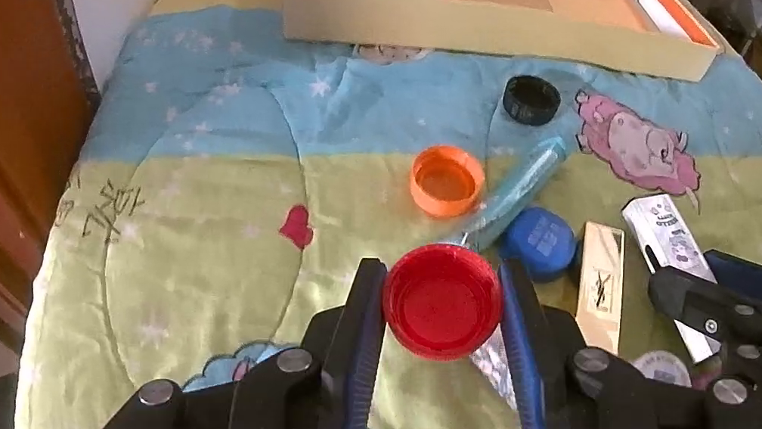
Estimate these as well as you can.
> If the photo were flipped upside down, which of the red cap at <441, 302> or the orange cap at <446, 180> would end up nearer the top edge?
the red cap
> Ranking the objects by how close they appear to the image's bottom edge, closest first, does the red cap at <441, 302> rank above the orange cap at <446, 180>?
yes
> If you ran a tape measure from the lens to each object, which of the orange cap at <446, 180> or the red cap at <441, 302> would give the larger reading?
the orange cap
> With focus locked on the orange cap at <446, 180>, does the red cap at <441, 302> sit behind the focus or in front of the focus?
in front of the focus
